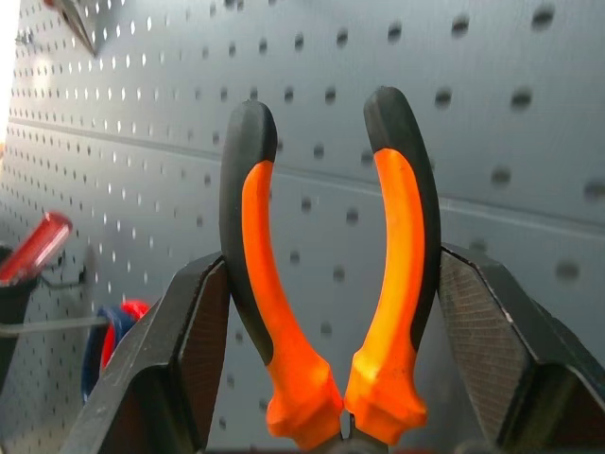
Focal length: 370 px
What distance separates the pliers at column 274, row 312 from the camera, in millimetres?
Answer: 85 millimetres
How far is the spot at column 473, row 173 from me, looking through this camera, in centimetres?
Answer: 11.9 centimetres
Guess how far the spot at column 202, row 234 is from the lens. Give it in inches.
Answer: 8.0 inches
